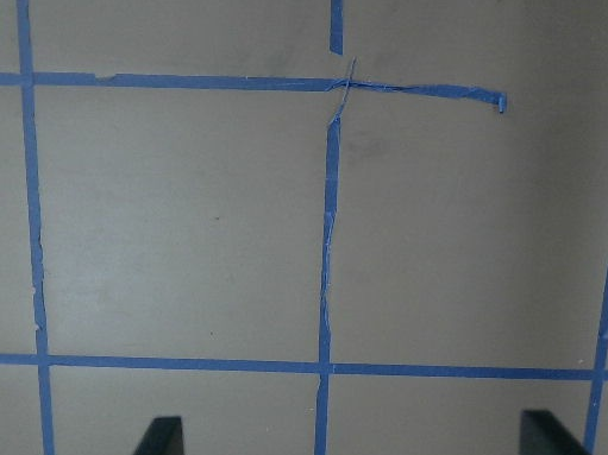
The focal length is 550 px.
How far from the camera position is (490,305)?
0.473 meters

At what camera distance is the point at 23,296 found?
0.476 m

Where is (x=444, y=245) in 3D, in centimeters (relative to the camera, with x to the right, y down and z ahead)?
(11.8, 1.5, 46.3)

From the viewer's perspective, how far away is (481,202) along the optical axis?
45.6 centimetres

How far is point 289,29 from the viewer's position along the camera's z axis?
1.419 feet

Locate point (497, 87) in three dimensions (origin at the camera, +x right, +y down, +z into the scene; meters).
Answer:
(0.154, -0.112, 0.439)

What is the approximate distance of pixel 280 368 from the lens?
0.486 meters

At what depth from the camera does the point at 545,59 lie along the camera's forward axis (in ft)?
1.424

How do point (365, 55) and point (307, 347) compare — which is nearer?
point (365, 55)

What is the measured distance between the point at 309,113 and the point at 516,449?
1.153 ft

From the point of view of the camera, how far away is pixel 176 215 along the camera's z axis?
0.462 metres

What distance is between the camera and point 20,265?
471mm

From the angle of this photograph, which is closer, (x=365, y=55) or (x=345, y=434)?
(x=365, y=55)

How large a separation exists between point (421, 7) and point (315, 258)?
21.7 centimetres

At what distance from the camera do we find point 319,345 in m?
0.481

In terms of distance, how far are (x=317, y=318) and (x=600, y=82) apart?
0.299 metres

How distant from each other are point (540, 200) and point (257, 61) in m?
0.257

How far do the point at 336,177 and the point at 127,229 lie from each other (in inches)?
7.06

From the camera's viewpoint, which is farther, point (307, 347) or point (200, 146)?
point (307, 347)

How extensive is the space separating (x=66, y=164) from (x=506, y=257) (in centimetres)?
37.3

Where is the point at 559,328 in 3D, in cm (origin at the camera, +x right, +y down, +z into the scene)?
(22.0, 8.7, 47.5)
